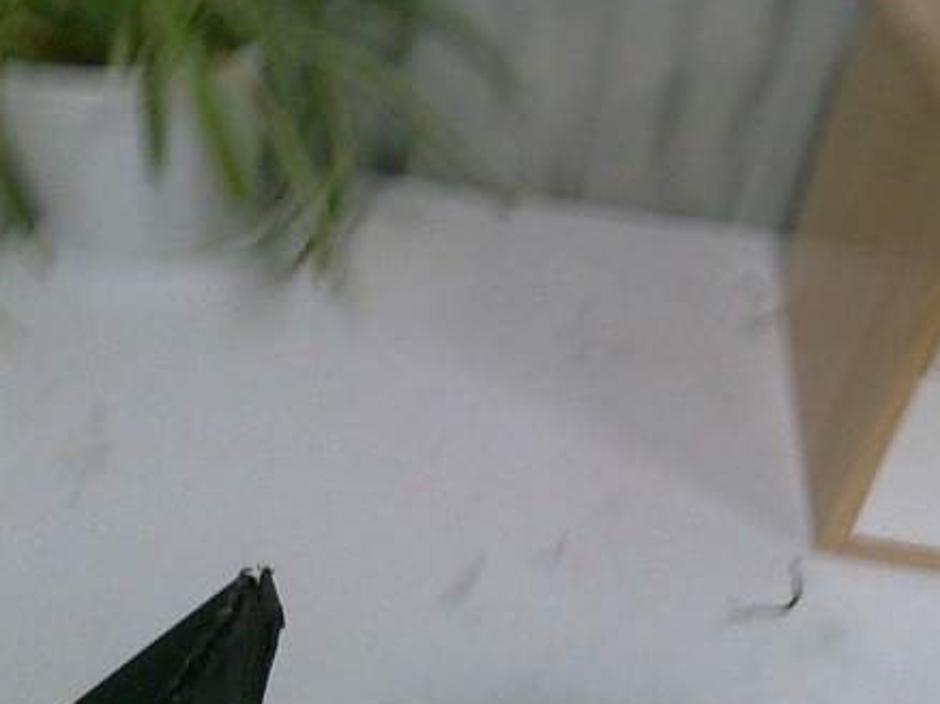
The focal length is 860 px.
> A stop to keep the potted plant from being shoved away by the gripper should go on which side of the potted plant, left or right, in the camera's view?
Left.
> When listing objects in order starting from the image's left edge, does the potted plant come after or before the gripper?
Before.
